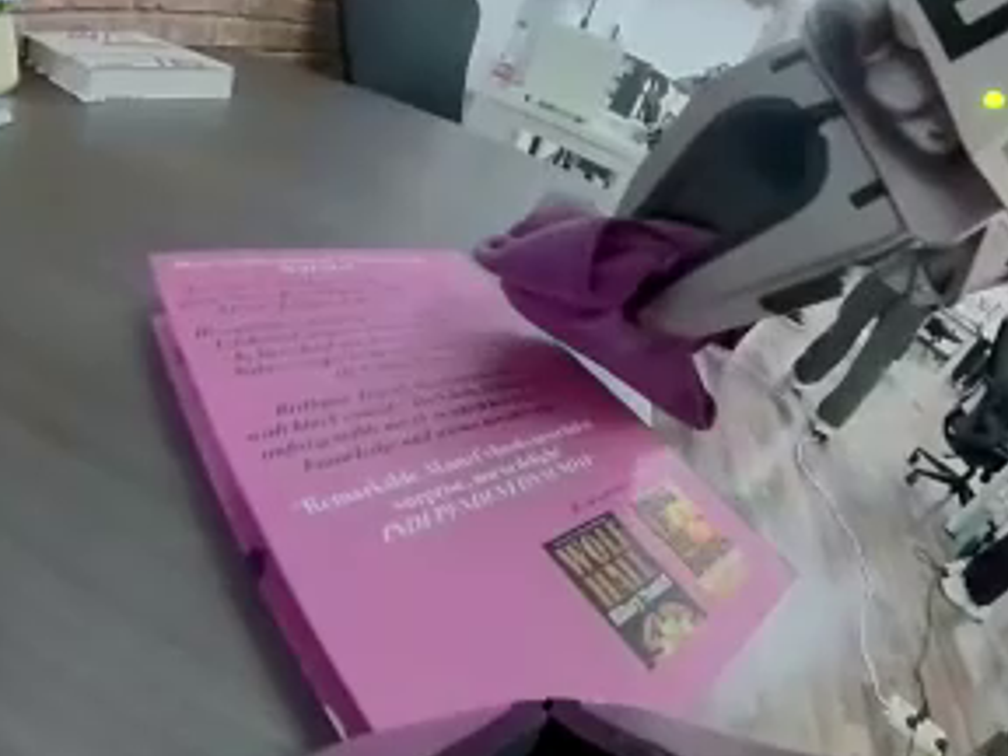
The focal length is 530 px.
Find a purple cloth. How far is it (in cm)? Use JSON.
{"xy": [568, 267], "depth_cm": 17.1}
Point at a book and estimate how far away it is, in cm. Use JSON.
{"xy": [460, 523], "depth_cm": 14.6}
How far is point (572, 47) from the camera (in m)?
1.399
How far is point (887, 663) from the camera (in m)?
1.435
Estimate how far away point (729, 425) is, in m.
2.160
